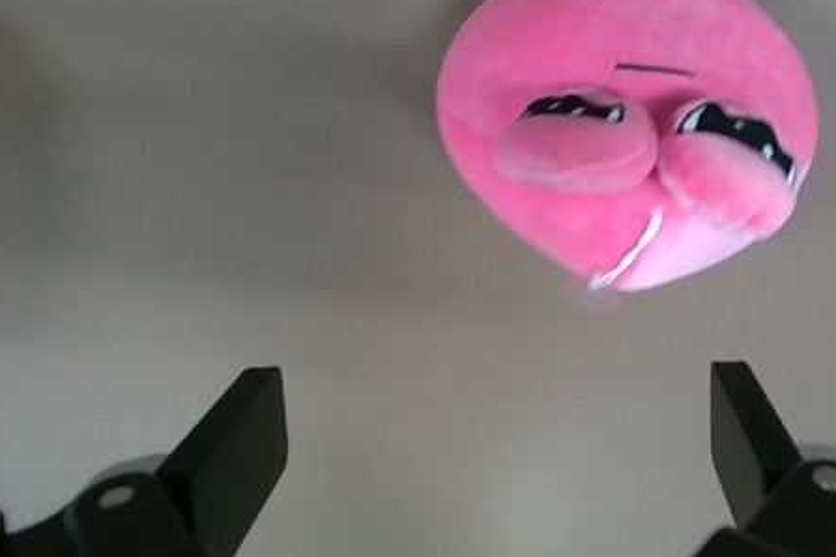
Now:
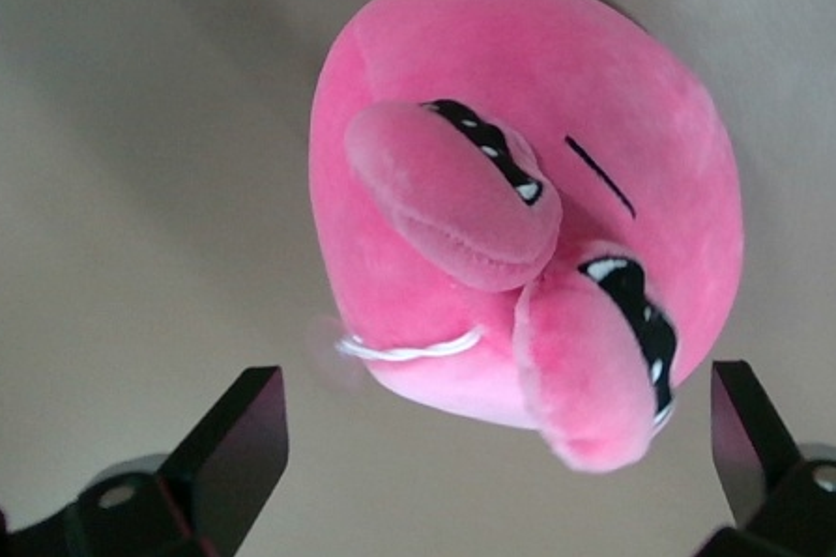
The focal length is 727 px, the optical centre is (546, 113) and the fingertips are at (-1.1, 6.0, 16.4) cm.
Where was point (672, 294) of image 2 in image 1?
[755, 101]
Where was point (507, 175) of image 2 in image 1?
[597, 115]
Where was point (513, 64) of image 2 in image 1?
[550, 50]
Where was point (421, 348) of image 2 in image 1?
[635, 247]
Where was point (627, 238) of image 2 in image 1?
[697, 92]
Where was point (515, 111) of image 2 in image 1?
[573, 76]
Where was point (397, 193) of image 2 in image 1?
[549, 171]
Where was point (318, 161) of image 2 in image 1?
[489, 194]
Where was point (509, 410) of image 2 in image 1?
[710, 242]
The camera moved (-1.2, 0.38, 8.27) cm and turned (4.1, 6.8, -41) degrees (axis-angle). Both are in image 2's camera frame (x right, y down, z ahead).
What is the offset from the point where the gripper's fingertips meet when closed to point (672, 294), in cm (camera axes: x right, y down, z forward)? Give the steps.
Same point in image 1: (755, 101)
Lens distortion: small
Corrected for the turn = (755, 101) rotated by (-4.1, -6.8, 41) degrees = (612, 257)
Disparity in x = 612 − 672 = -60 px
Pixels from centre = 612 − 546 = 66 px
Depth = (focal length × move right − pixels from centre × move ahead) ÷ disparity = (727 × (-1.2) − 66 × 8.27) ÷ (-60) = (-872.4 − 545.82) ÷ (-60) = -1418.22 ÷ (-60) = 23.6 cm
Right of the camera = (x − centre x) × depth ÷ focal length = (672 − 546) × 23.6 ÷ 727 = 4.1 cm
Down from the camera = (y − centre y) × depth ÷ focal length = (294 − 113) × 23.6 ÷ 727 = 5.9 cm
From the fingertips = (right, down, depth) − fingertips = (4.1, 5.9, 23.6) − (-1.1, 6.0, 16.4) = (5.2, -0.1, 7.2) cm
If I closed now, would that point be between the fingertips? no
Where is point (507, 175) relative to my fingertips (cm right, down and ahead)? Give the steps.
Same point in image 1: (597, 115)
Lens distortion: small
Corrected for the turn = (597, 115) rotated by (-4.1, -6.8, 41) degrees = (486, 166)
Disparity in x = 486 − 507 = -21 px
Pixels from centre = 486 − 546 = -60 px
Depth = (focal length × move right − pixels from centre × move ahead) ÷ disparity = (727 × (-1.2) − (-60) × 8.27) ÷ (-21) = (-872.4 − (-496.2)) ÷ (-21) = -376.2 ÷ (-21) = 17.9 cm
Right of the camera = (x − centre x) × depth ÷ focal length = (507 − 546) × 17.9 ÷ 727 = -1.0 cm
Down from the camera = (y − centre y) × depth ÷ focal length = (175 − 113) × 17.9 ÷ 727 = 1.5 cm
From the fingertips = (right, down, depth) − fingertips = (-1.0, 1.5, 17.9) − (-1.1, 6.0, 16.4) = (0.1, -4.5, 1.5) cm
If I closed now, would that point be between the fingertips? no
